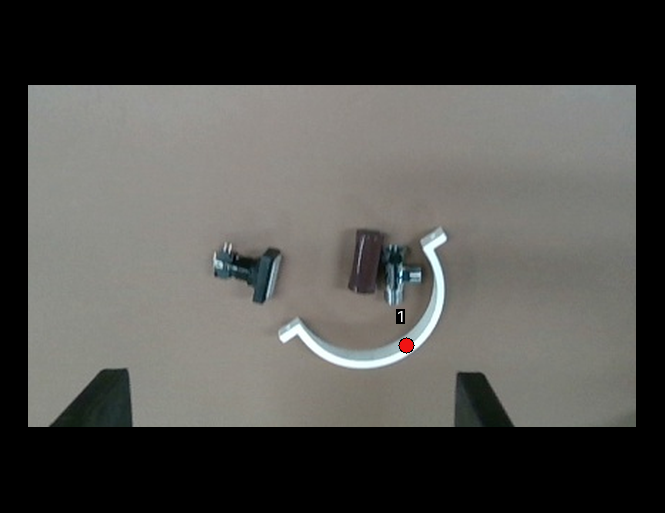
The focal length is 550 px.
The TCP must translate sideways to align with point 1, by 9.1 cm to the right.
